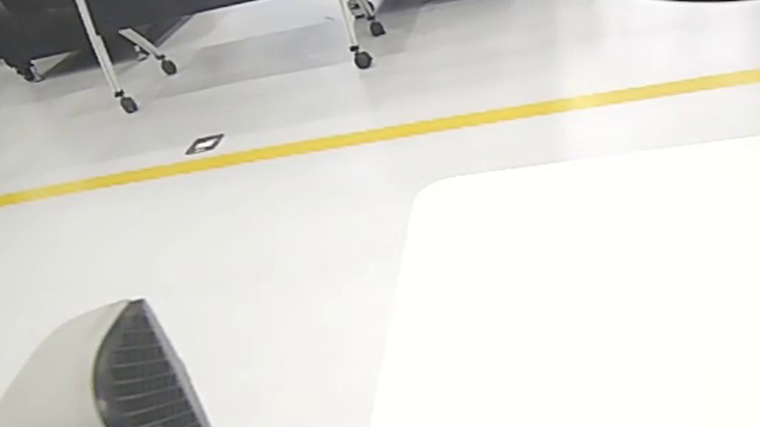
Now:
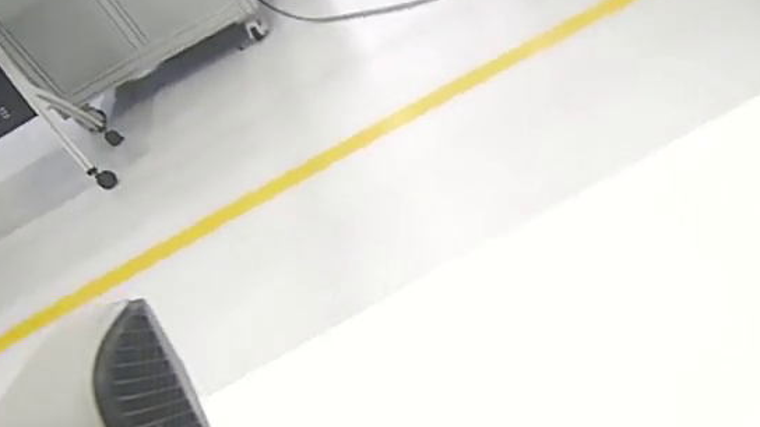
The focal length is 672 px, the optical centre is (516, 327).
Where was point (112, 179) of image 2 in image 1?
[367, 61]
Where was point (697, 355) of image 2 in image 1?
out of view
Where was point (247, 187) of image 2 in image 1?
[487, 106]
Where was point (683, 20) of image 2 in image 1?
out of view
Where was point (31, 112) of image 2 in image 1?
out of view
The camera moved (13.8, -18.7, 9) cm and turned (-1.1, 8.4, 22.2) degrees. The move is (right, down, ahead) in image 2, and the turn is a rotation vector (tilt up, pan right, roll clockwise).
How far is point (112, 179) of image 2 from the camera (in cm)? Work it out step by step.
Same point in image 1: (367, 61)
Lens distortion: too large to triangulate
Depth ≈ 233.0 cm
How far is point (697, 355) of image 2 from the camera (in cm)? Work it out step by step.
Same point in image 1: out of view, so can't triangulate
Depth ≈ 33.3 cm
